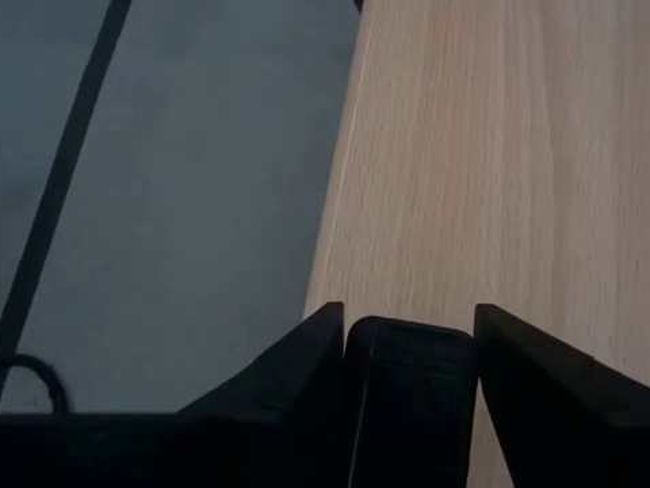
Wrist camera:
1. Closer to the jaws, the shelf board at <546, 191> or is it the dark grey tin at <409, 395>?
dark grey tin
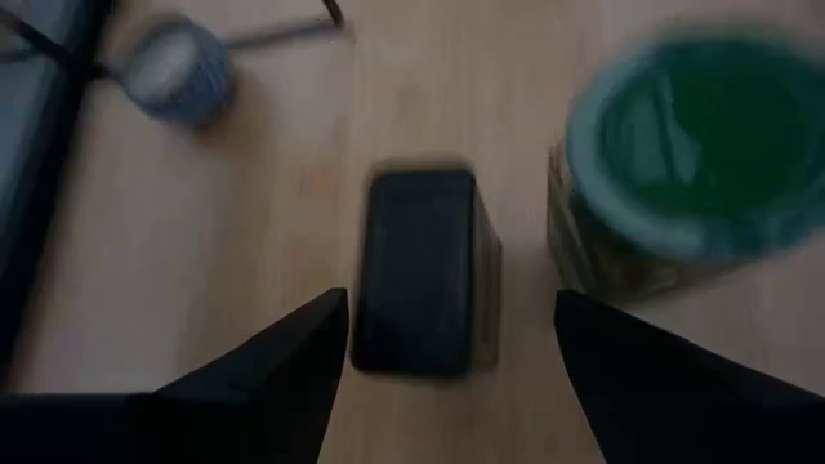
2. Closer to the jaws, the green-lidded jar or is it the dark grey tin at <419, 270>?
dark grey tin
